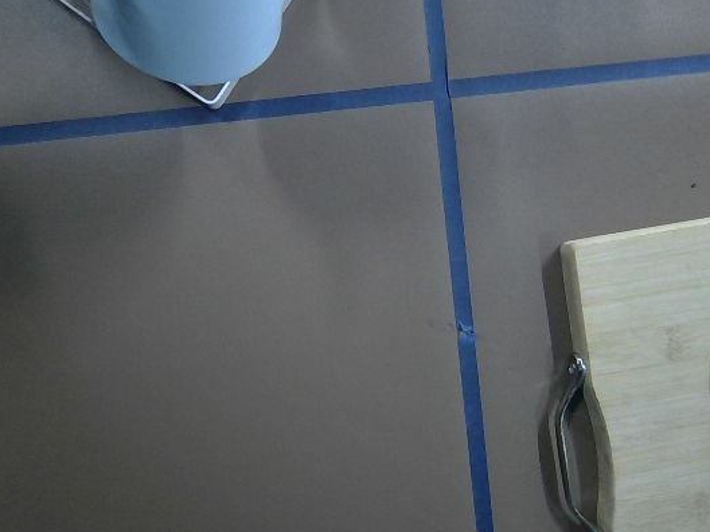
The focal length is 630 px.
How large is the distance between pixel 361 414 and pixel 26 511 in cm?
18.7

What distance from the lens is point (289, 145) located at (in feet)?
1.097

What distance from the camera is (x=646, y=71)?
35.1cm

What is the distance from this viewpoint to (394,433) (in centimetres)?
34.5

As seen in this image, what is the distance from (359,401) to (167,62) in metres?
0.201

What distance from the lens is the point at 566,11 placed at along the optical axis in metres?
0.346

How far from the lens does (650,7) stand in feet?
1.148

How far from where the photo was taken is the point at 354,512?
0.344m

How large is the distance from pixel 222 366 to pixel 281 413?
0.041 m

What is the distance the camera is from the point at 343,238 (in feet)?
1.111

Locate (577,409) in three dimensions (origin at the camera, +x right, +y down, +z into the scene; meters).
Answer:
(0.123, 0.080, 0.352)

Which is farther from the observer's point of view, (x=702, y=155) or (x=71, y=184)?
(x=702, y=155)

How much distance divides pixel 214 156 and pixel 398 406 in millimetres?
168

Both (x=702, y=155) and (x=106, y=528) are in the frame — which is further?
(x=702, y=155)

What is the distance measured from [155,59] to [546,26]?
22.0 cm

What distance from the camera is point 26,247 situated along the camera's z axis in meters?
0.322

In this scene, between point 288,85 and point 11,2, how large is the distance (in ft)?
0.491

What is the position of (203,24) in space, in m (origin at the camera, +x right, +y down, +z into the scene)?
(-0.052, -0.083, 0.215)

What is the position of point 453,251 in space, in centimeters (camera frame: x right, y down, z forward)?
(5.4, -0.8, 34.5)

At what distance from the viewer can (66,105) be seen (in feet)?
1.057
